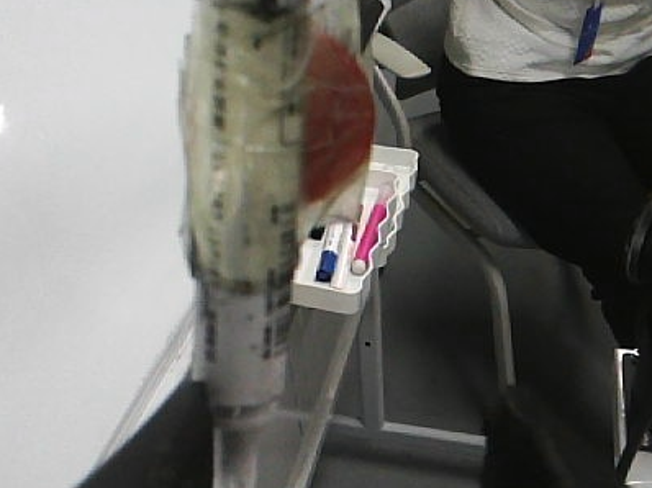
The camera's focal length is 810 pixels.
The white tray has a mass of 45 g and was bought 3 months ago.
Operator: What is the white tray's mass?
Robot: 45 g
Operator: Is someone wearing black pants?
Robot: Yes, they are.
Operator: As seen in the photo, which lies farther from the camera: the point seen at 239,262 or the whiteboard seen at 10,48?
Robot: whiteboard
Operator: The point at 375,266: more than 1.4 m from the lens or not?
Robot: no
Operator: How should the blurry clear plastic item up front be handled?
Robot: Grip it gently to avoid crushing it.
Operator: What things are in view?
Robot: A clear plastic item with print, a white tray, markers, a white board-like surface, a chair and a seated person.
